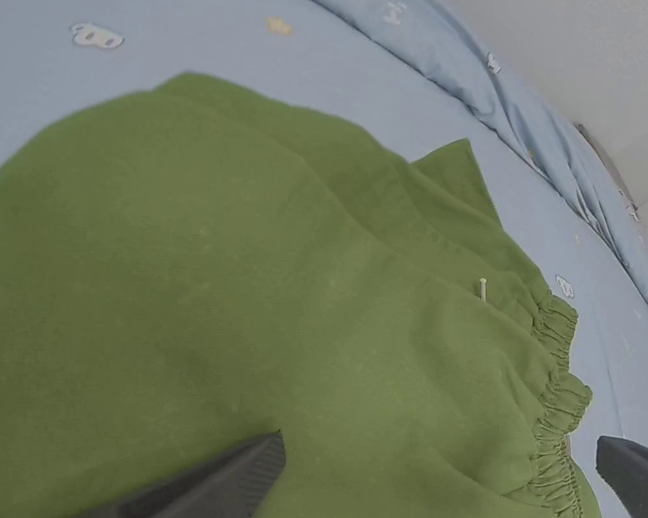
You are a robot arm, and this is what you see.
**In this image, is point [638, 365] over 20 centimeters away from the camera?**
Yes.

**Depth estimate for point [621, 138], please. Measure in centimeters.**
Its depth is about 138 centimeters.

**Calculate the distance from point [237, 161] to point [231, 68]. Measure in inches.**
Around 10 inches, point to point.

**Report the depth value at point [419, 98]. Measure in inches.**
Roughly 17 inches.

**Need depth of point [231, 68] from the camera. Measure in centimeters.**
Estimated at 29 centimeters.

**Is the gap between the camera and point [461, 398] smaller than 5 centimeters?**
No.

